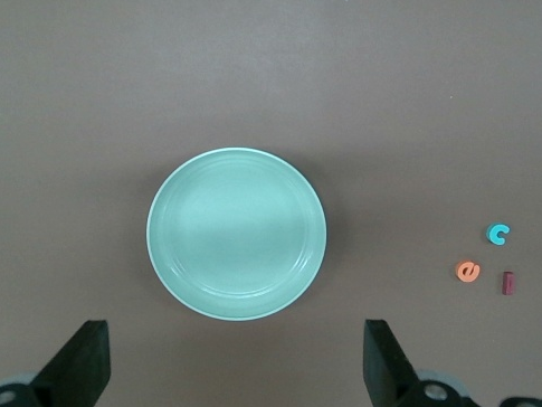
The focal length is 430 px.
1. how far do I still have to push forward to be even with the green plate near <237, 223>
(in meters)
0.33 m.
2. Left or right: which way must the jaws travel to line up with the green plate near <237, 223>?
Left.
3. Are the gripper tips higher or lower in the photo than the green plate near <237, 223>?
Lower.
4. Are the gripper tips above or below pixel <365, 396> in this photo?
Above.
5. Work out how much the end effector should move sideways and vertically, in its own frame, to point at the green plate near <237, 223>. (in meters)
Left by 0.02 m, down by 0.03 m.
